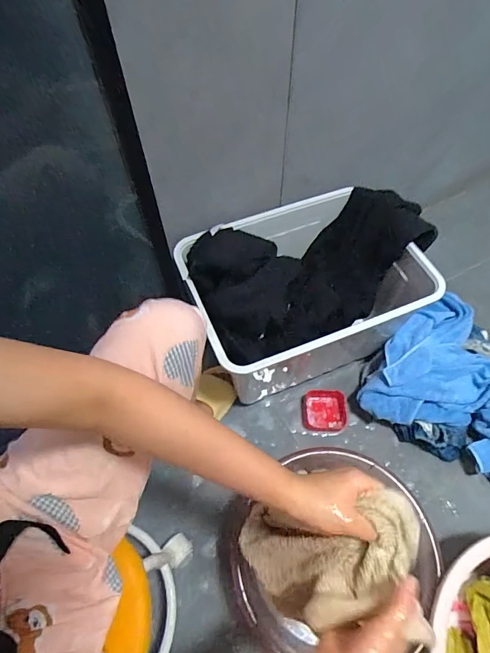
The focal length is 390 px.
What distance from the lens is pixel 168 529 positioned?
740 mm

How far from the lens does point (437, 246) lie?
3.598 feet

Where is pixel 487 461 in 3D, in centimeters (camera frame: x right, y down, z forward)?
(48.3, 26.9, 77.5)

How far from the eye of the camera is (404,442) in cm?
84.3

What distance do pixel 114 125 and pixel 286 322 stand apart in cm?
43.3

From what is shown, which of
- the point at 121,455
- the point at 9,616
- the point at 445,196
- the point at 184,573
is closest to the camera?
the point at 9,616

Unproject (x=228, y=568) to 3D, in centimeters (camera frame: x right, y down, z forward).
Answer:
(-3.1, 44.5, 71.6)

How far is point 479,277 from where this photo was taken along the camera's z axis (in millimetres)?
1085

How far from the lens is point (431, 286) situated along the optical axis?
763mm

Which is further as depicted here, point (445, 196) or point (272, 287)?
point (445, 196)

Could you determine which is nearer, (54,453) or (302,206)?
(54,453)

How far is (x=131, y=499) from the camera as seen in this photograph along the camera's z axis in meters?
0.519

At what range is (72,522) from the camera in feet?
1.532

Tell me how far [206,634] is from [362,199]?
88.7cm

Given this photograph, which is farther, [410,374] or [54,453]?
[410,374]

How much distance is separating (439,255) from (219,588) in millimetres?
971

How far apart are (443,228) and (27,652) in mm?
1240

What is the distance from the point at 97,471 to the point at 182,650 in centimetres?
44.2

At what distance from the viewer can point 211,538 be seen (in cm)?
73.3

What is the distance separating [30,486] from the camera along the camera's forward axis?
1.476ft

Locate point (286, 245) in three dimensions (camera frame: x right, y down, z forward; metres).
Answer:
(0.092, -0.180, 0.869)

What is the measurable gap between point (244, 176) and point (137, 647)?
29.66 inches

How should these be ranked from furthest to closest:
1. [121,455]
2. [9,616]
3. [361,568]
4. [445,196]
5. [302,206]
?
[445,196]
[302,206]
[121,455]
[361,568]
[9,616]
